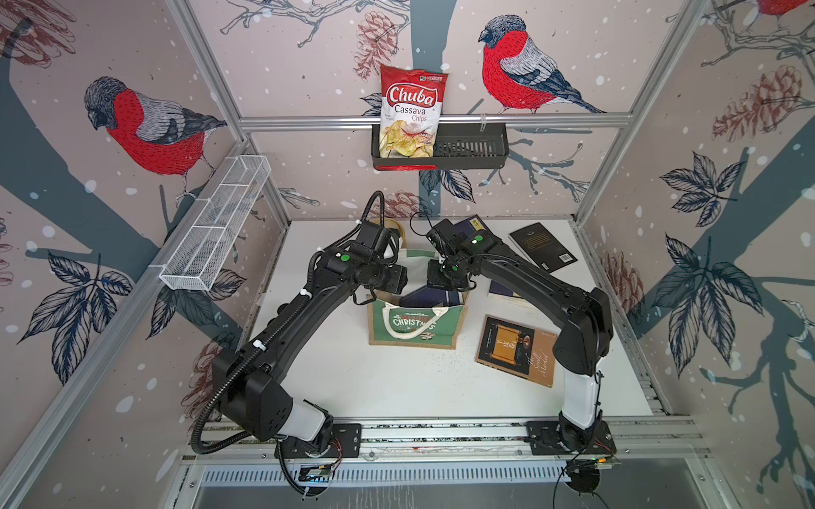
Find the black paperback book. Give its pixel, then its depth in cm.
(535, 237), 115.0 cm
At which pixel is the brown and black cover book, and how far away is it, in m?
(515, 348), 0.878 m
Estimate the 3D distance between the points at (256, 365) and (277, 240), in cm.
90.8
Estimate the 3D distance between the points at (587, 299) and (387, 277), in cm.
39.1
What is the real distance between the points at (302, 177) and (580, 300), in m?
0.993
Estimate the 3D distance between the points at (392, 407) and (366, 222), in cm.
51.7
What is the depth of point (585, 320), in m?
0.477
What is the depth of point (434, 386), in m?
0.834
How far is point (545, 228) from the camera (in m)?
1.191
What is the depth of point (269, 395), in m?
0.400
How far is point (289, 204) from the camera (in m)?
1.222
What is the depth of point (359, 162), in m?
1.093
